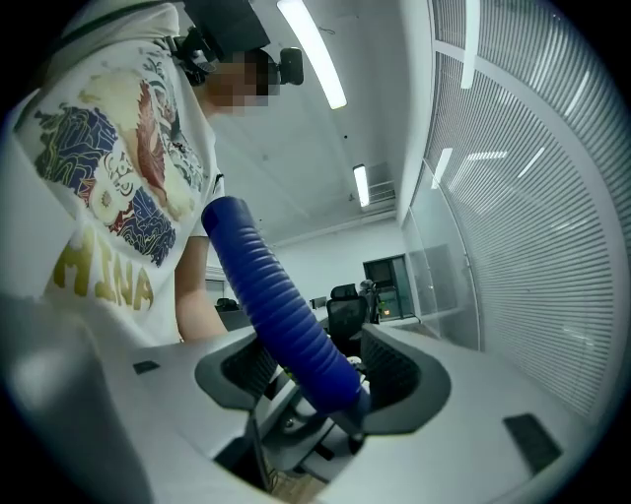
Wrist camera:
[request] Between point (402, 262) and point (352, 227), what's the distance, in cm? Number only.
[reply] 188.2
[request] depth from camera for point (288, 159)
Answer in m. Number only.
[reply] 2.801
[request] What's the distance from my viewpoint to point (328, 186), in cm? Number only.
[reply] 376.5
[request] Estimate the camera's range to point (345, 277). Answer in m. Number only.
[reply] 4.451
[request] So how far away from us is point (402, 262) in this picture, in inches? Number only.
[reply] 159.1
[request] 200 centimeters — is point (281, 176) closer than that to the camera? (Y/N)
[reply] N.
